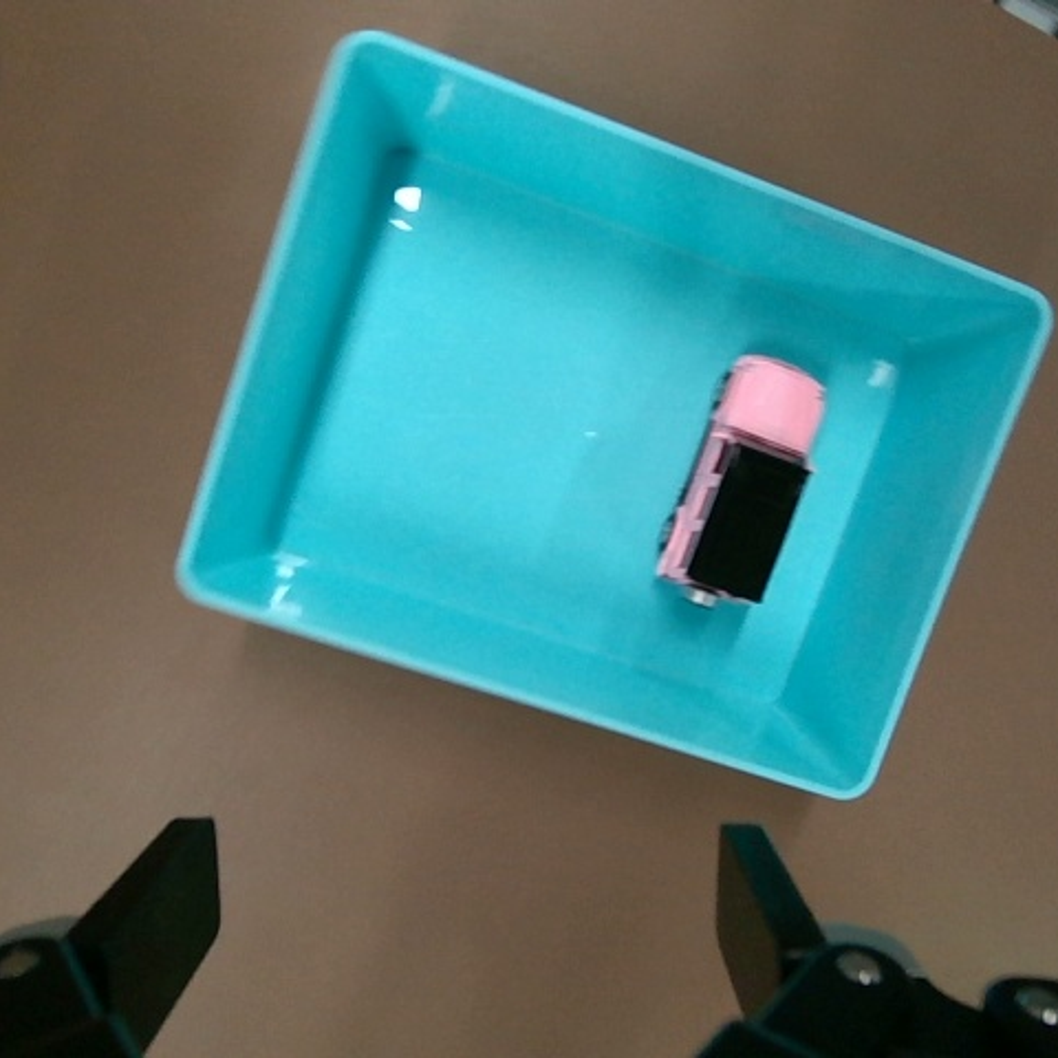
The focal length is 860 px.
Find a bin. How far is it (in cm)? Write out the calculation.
Location: (261, 439)
Edges: (256, 306), (964, 542)
Apparent size = sqrt((964 - 256)^2 + (542 - 306)^2) = 746 px
Physical size: about 32.8 cm
Depth = focal length * physical size / apparent size = 860 * 32.8 / 746 = 37.8 cm
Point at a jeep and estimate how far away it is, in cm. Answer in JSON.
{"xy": [746, 512], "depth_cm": 42.2}
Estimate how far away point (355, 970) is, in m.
0.486
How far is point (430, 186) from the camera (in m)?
0.442
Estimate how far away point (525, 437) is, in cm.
46.0
